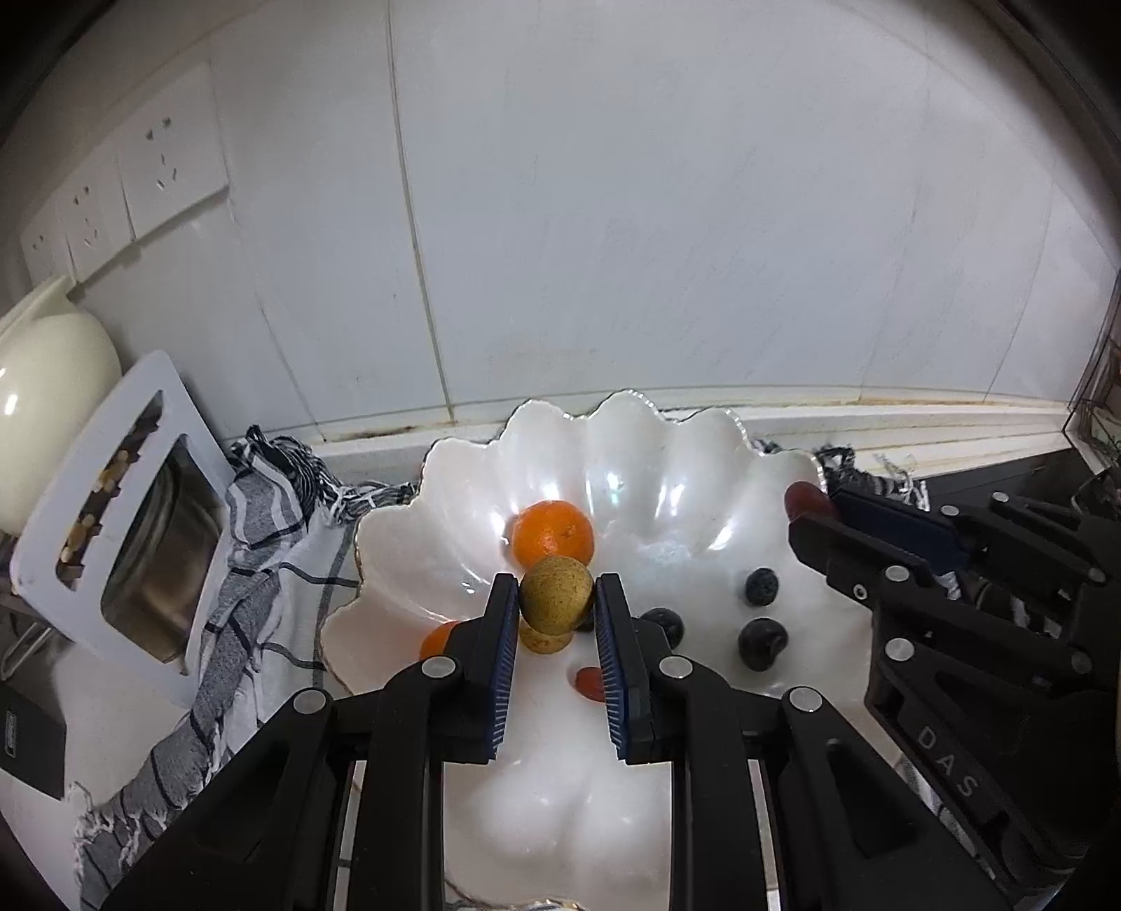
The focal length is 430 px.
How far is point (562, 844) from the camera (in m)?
0.14
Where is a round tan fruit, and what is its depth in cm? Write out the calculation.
Position in the image: (556, 593)
Opposite edges: (556, 556), (556, 636)
Apparent span = 636 − 556 = 80 px
Real span ≈ 2.2 cm
Depth = focal length × real span / apparent span = 430 × 2.2 / 80 = 11.8 cm
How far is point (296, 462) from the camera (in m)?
0.27
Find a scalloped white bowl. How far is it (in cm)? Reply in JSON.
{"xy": [448, 490], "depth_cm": 23.6}
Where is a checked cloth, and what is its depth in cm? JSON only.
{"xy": [232, 631], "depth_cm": 20.1}
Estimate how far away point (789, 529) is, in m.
0.13
